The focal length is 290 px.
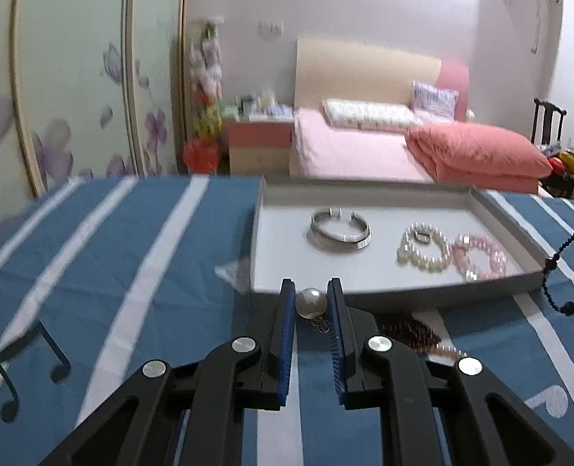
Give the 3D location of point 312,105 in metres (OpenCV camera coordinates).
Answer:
(0.182, -0.958, 2.068)

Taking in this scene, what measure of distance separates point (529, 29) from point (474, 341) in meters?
3.32

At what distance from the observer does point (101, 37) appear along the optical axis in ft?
2.92

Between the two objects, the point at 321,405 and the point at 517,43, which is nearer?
the point at 321,405

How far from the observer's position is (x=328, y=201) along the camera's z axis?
1.279 feet

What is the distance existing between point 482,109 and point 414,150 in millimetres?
1461

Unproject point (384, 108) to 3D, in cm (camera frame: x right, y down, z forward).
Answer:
(70.5, -90.6, 192.3)

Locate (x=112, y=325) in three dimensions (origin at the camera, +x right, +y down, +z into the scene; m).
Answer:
(-0.152, 0.082, 0.215)

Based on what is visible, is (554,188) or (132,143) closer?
(132,143)

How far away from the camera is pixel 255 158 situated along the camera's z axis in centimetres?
202.7

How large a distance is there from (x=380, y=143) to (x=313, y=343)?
157.5cm

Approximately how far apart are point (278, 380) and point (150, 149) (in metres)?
1.83

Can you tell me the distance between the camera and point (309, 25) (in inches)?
70.30

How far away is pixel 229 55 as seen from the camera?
1.89m

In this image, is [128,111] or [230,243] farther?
[128,111]

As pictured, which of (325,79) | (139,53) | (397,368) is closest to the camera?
(397,368)

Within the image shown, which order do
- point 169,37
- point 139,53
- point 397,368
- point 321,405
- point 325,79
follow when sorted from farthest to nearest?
point 325,79, point 169,37, point 139,53, point 321,405, point 397,368

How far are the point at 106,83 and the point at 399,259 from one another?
1.41m

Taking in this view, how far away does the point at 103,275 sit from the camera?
0.26 metres

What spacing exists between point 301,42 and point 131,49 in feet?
4.07

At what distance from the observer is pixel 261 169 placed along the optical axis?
2.07 metres

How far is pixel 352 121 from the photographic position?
5.701ft

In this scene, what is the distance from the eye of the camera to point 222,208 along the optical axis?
379mm
